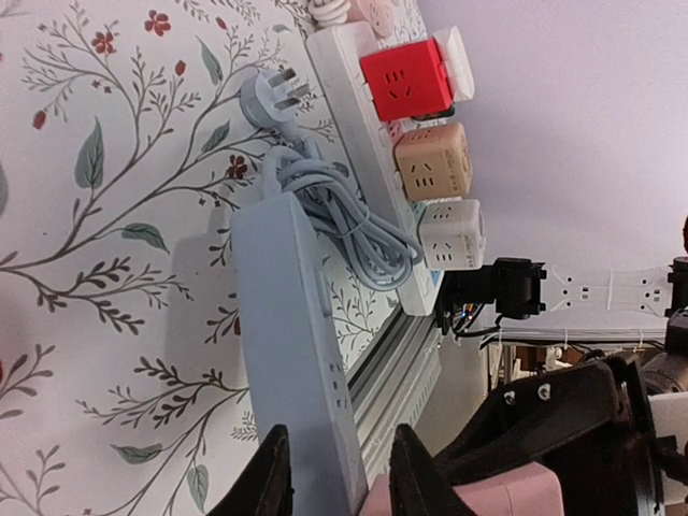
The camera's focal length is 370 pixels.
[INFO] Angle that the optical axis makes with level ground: 32 deg
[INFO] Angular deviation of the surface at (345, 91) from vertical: 1 deg
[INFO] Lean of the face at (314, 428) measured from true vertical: 15 deg
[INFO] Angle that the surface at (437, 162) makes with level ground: 87 deg
